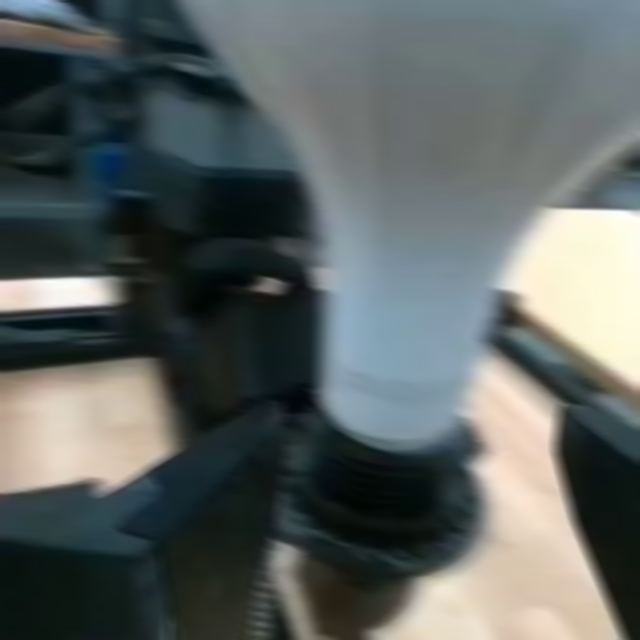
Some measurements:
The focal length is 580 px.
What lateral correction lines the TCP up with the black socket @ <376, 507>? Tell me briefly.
0.010 meters to the left.
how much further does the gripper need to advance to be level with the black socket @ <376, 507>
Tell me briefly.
0.008 meters forward.
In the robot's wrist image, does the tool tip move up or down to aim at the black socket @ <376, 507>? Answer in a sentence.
Move the hand down.
